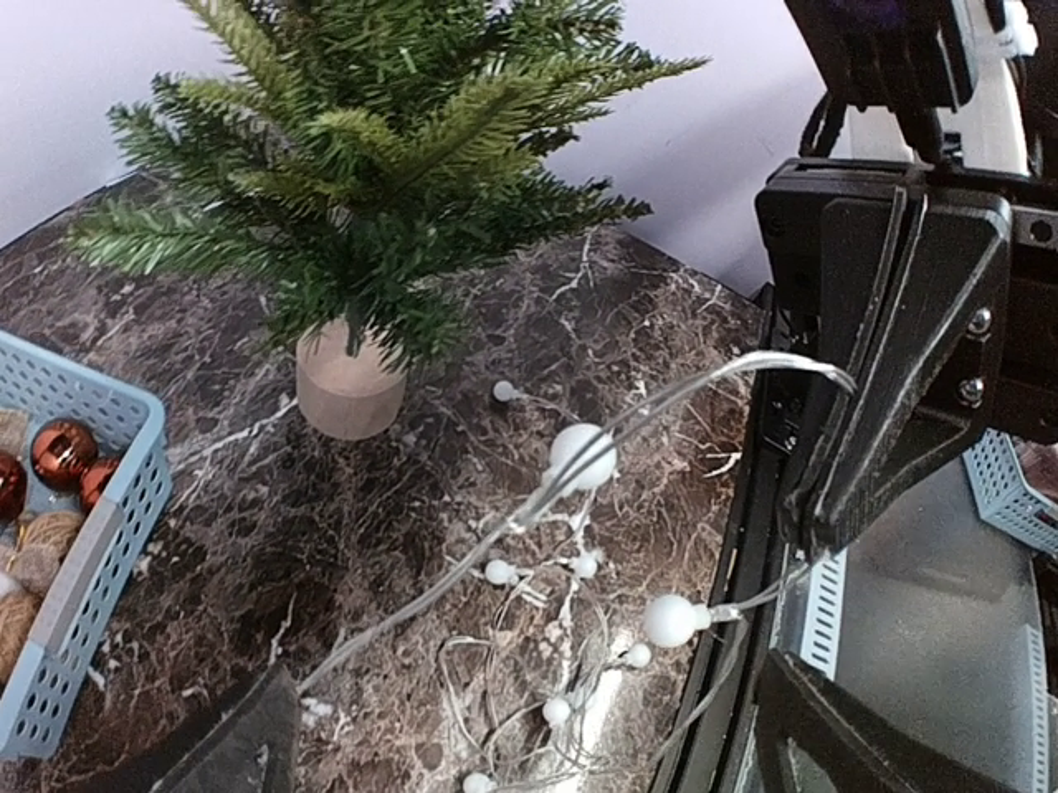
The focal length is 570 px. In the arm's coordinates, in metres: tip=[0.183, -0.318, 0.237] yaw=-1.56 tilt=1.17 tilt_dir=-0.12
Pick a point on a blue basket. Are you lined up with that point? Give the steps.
Blue basket: at (98, 546)
Where the gripper would land if lowered vertically: (403, 773)
Error right in the image ≈ -0.161 m
Error up in the image ≈ 0.068 m
Image right, in the arm's axes = (cos(yaw), sin(yaw)) = (cos(-1.56), sin(-1.56)) = (0.011, -1.000)
Image up, in the arm's axes = (-sin(yaw), cos(yaw)) = (1.000, 0.011)
Move = error right · image right + error up · image up = -0.161 · (0.011, -1.000) + 0.068 · (1.000, 0.011) = (0.066, 0.162) m
Goal = tip + move = (0.183, -0.318) + (0.066, 0.162) = (0.249, -0.156) m
Length of the move = √(0.066² + 0.162²) = 0.175 m
Lined up (within 0.02 m)? 0.175 ≥ 0.02, so no
